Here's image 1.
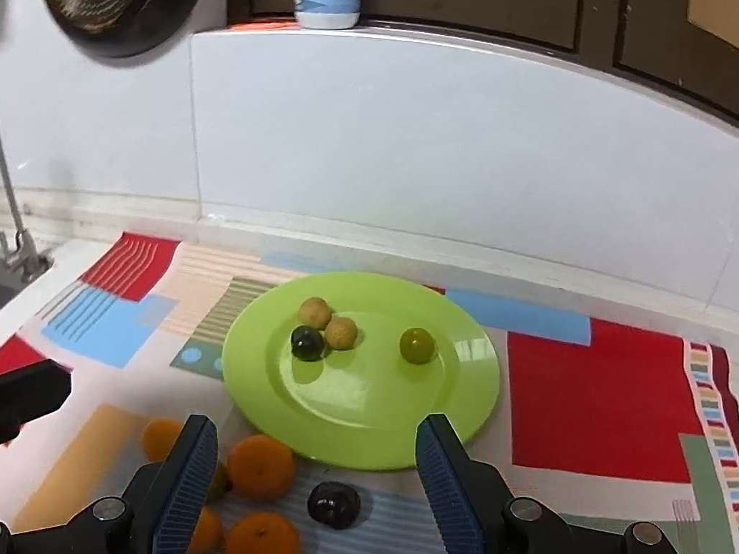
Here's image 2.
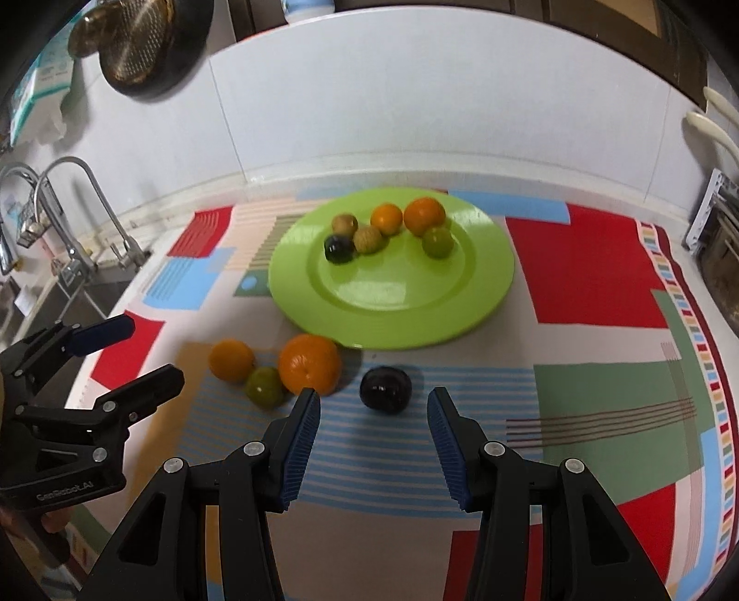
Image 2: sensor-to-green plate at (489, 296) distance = 0.201 meters.
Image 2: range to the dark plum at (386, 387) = 0.160 meters.
